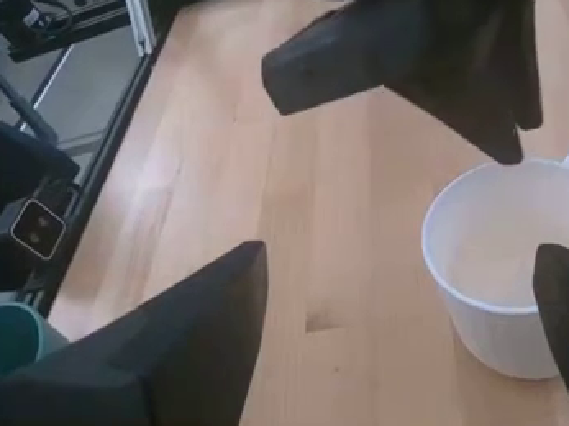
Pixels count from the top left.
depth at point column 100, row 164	58.4 centimetres
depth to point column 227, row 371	8.4 centimetres
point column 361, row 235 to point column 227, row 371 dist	30.6 centimetres
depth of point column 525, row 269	29.7 centimetres
